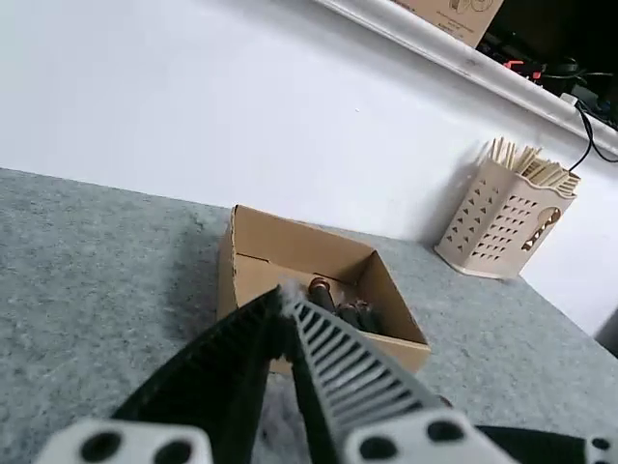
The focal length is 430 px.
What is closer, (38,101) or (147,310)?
(147,310)

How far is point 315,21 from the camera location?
445 mm

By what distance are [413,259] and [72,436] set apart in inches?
22.62

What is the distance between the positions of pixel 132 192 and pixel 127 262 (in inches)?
5.13

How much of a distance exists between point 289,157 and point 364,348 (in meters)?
0.433

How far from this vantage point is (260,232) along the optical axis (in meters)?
0.423

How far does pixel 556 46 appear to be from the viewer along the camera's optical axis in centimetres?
108.2

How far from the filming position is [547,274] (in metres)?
0.846

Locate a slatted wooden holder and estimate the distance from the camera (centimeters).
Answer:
(502, 217), 60.3 centimeters

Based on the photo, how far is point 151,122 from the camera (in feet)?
1.432

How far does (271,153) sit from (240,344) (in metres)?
0.417

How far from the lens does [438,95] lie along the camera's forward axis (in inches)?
21.69

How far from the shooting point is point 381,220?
2.067 feet

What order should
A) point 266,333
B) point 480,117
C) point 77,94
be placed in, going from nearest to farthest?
point 266,333
point 77,94
point 480,117

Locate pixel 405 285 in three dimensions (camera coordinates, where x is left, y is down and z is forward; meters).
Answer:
(-0.116, 0.066, 0.528)

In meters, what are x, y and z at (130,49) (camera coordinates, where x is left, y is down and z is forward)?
(0.162, -0.165, 0.396)

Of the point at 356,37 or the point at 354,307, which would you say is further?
the point at 356,37

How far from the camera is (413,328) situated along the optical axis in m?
0.358

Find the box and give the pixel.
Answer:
(246,276)
